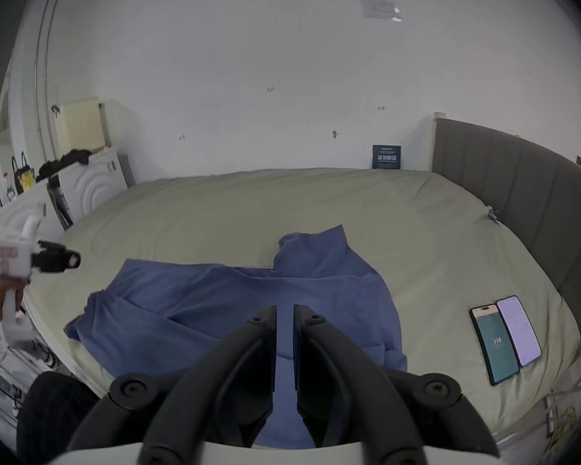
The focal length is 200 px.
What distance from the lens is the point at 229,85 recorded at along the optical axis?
935 millimetres

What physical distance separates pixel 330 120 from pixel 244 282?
0.98 meters

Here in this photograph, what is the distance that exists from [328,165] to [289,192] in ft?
1.56

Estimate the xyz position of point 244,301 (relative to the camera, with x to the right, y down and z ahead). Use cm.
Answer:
(-8.2, 12.6, 35.5)

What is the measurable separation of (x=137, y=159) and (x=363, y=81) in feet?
5.50

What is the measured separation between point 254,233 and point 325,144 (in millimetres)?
774

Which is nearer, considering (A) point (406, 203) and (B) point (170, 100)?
(A) point (406, 203)

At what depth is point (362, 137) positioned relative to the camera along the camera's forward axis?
102.0 centimetres

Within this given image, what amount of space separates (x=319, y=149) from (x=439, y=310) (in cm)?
101.3

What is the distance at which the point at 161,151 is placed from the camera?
120.3 cm

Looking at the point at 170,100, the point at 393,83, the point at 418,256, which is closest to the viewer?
the point at 418,256

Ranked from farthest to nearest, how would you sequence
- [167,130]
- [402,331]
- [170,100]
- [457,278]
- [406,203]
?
[167,130]
[170,100]
[406,203]
[457,278]
[402,331]

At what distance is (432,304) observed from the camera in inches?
12.26

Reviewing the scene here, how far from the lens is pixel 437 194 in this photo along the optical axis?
648 mm

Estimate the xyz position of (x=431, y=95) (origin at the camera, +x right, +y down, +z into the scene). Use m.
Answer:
(0.818, -0.761, 0.805)

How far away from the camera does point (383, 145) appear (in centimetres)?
102.3

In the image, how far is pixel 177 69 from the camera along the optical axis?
2.871 ft

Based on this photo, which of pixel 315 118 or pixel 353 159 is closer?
pixel 315 118

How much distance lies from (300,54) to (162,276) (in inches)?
46.14

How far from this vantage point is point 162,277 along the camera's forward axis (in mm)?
413

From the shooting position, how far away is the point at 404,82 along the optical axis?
0.80 m

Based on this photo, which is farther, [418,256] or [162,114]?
[162,114]

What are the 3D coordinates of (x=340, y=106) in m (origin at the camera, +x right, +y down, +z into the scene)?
(0.277, -0.673, 0.947)
